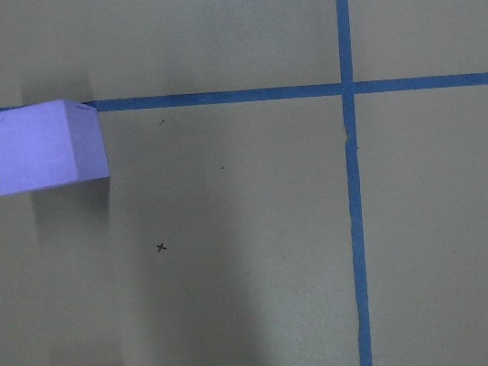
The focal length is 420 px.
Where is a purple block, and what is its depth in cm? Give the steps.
Location: (47, 144)
Endpoints: (38, 104), (54, 186)
Span in pixels = sqrt((54 - 38)^2 + (186 - 104)^2) = 84 px
Real span ≈ 6.0 cm
Distance = focal length * real span / span in pixels = 420 * 6.0 / 84 = 30.0 cm
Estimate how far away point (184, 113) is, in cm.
35.8
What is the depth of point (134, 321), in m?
0.355
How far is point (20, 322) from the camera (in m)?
0.357
